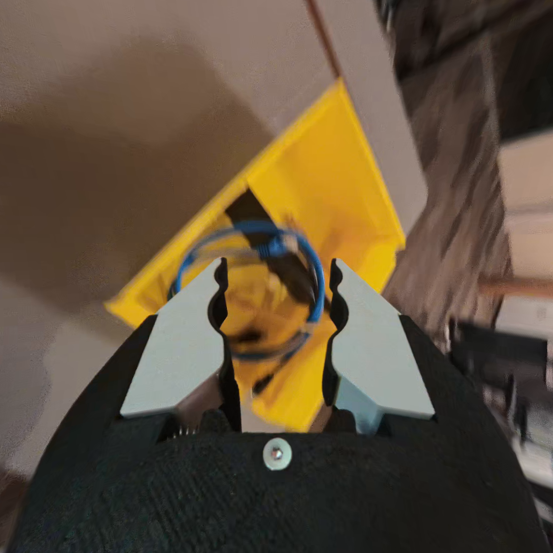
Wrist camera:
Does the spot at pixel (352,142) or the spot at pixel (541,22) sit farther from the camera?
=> the spot at pixel (541,22)
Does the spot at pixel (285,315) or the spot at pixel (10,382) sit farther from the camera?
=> the spot at pixel (285,315)
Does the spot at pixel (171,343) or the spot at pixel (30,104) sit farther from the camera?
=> the spot at pixel (30,104)
